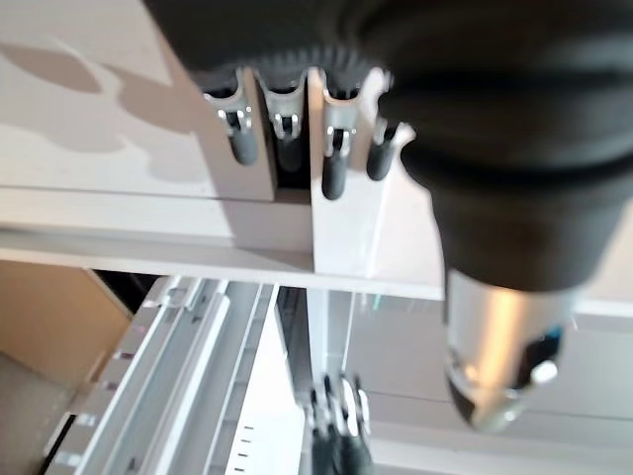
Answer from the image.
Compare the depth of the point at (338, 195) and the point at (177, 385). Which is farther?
the point at (177, 385)
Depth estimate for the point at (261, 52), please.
0.063 m
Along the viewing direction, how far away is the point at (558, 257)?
0.060 m
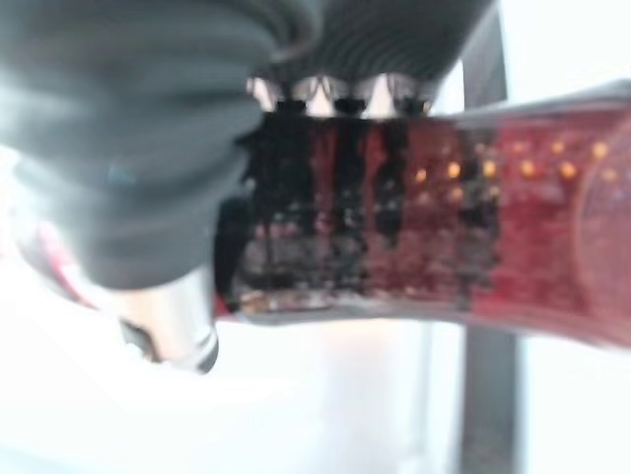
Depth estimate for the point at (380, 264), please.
0.089 m
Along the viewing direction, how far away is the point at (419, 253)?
0.086 m
